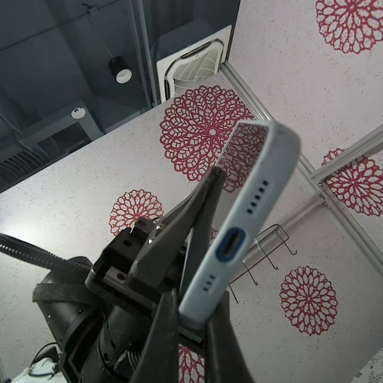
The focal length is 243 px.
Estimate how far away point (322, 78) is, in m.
0.63
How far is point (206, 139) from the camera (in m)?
0.87
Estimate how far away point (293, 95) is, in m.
0.74
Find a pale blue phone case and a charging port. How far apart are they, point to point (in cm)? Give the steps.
Pale blue phone case: at (241, 221), depth ~ 7.3 cm
Charging port: at (232, 245), depth ~ 7.5 cm
Offset in the image plane ~ 0.8 cm
Depth offset = 7.5 - 7.3 = 0.2 cm
Distance = sqrt(offset in the image plane**2 + depth offset**2) = sqrt(0.8**2 + 0.2**2) = 0.8 cm
